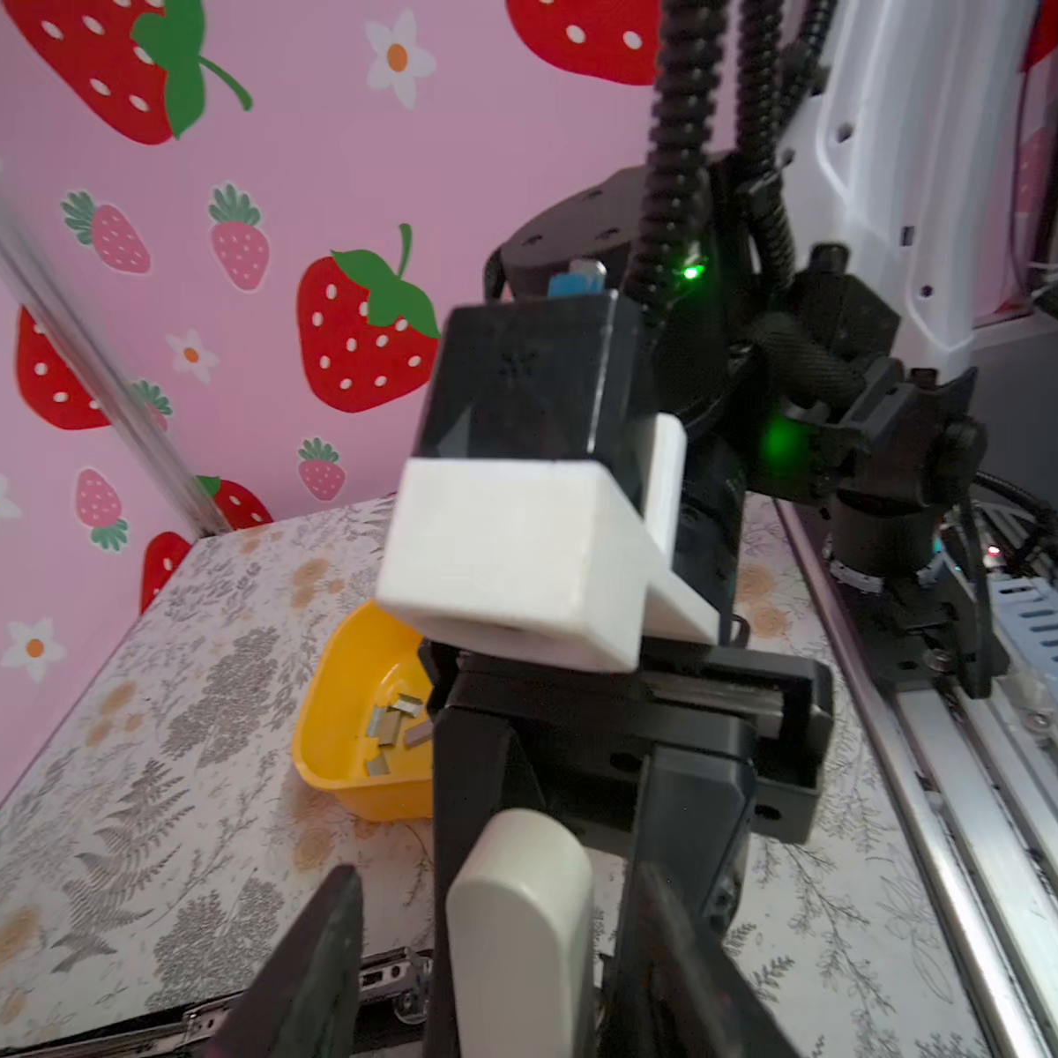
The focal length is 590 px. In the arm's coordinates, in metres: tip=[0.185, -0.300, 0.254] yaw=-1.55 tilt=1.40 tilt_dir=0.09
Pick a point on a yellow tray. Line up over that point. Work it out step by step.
Yellow tray: pixel (369, 670)
Spot straight below the gripper: below the picture
Offset right in the picture: about -0.189 m
Offset up in the picture: about 0.287 m
Picture right, in the arm's axes = (cos(yaw), sin(yaw)) = (cos(-1.55), sin(-1.55)) = (0.021, -1.000)
Picture up, in the arm's axes = (-sin(yaw), cos(yaw)) = (1.000, 0.021)
Move = offset right * picture right + offset up * picture up = -0.189 * (0.021, -1.000) + 0.287 * (1.000, 0.021) = (0.283, 0.195) m
New position = tip + move = (0.185, -0.300) + (0.283, 0.195) = (0.468, -0.105) m
Length of the move = sqrt(0.283^2 + 0.195^2) = 0.344 m
Lined up to begin with (within 0.02 m)? 0.344 >= 0.02, so no
